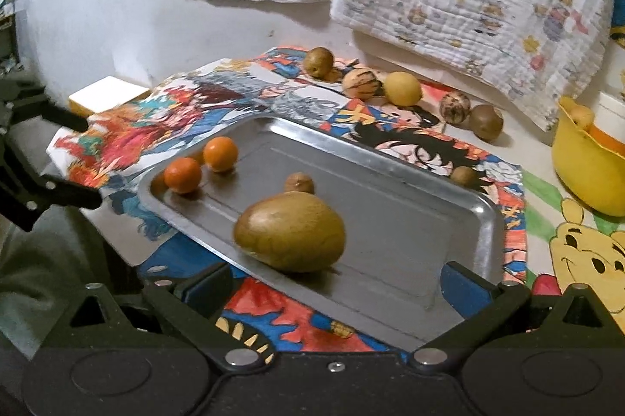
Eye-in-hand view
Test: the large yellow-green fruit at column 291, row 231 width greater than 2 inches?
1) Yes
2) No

1) Yes

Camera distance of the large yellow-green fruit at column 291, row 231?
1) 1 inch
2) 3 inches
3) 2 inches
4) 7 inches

4) 7 inches

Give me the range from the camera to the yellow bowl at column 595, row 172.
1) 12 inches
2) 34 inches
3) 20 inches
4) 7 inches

1) 12 inches

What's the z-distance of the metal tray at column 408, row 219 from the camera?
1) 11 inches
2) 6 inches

1) 11 inches

